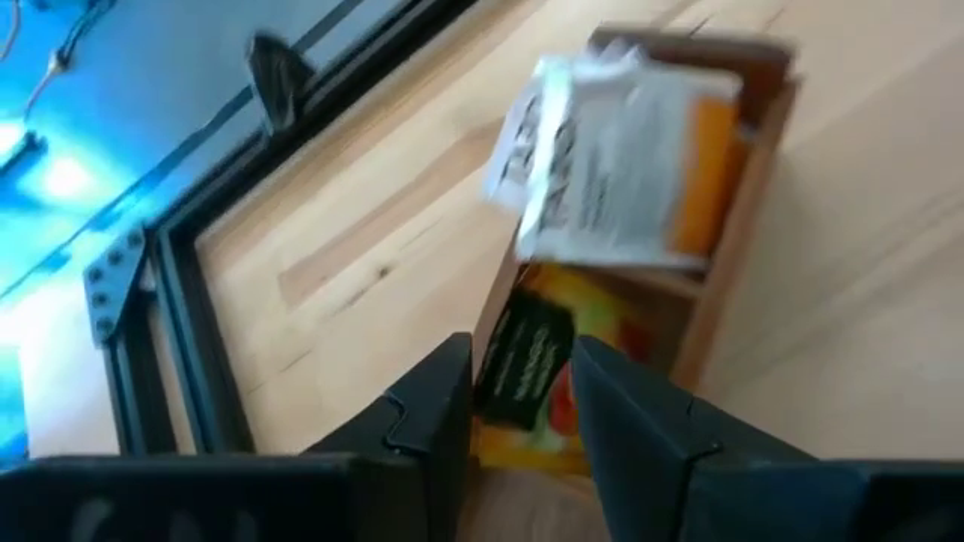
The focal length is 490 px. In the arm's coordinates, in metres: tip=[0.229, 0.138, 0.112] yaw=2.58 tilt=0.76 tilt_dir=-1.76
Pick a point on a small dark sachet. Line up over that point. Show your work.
Small dark sachet: at (523, 362)
Spot straight below the gripper: (596, 402)
Error right in the picture ≈ -0.016 m
Error up in the picture ≈ 0.008 m
Picture right, in the arm's axes = (cos(yaw), sin(yaw)) = (cos(2.58), sin(2.58)) = (-0.846, 0.533)
Picture up, in the arm's axes = (-sin(yaw), cos(yaw)) = (-0.533, -0.846)
Move = error right × picture right + error up × picture up = -0.016 × (-0.846, 0.533) + 0.008 × (-0.533, -0.846) = (0.009, -0.015) m
New position = tip + move = (0.229, 0.138) + (0.009, -0.015) = (0.238, 0.123) m
Length of the move = √(0.009² + (-0.015)²) = 0.017 m
Lined up already (within 0.02 m)? 0.017 < 0.02, so yes
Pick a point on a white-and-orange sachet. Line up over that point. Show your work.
White-and-orange sachet: at (618, 157)
Spot straight below the gripper: (596, 402)
Error right in the picture ≈ 0.023 m
Error up in the picture ≈ 0.067 m
Picture right, in the arm's axes = (cos(yaw), sin(yaw)) = (cos(2.58), sin(2.58)) = (-0.846, 0.533)
Picture up, in the arm's axes = (-sin(yaw), cos(yaw)) = (-0.533, -0.846)
Move = error right × picture right + error up × picture up = 0.023 × (-0.846, 0.533) + 0.067 × (-0.533, -0.846) = (-0.055, -0.044) m
New position = tip + move = (0.229, 0.138) + (-0.055, -0.044) = (0.174, 0.094) m
Length of the move = √((-0.055)² + (-0.044)²) = 0.070 m
Lined up already (within 0.02 m)? 0.070 ≥ 0.02, so no
